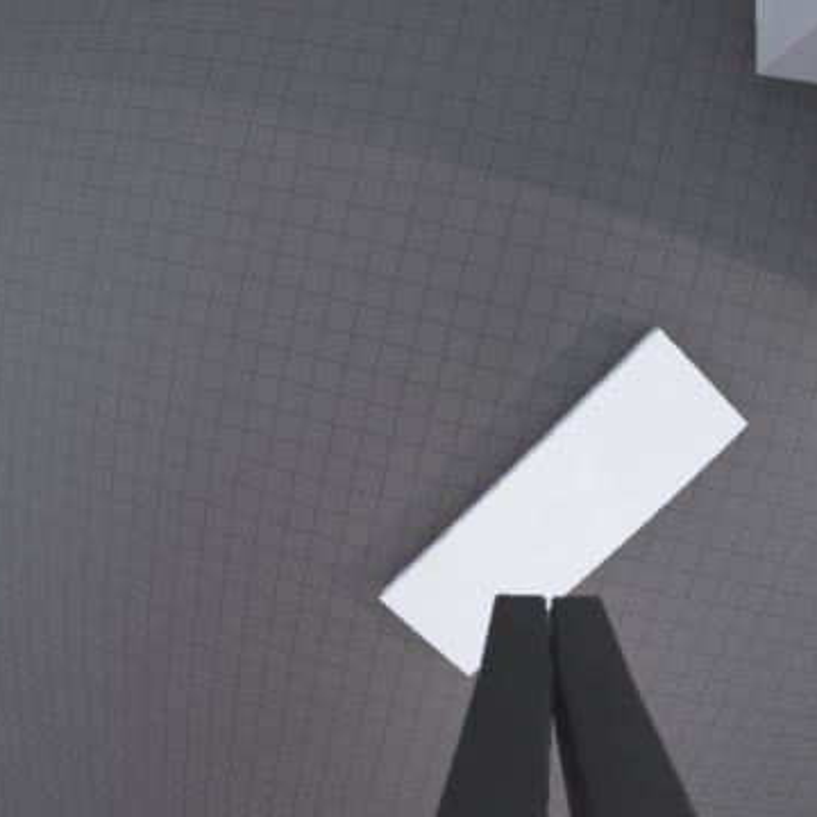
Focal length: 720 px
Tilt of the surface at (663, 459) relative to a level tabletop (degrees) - 0 degrees
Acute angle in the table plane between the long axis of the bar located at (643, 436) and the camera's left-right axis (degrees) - 47 degrees
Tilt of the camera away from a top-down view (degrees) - 14 degrees
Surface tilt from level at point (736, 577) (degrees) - 0 degrees
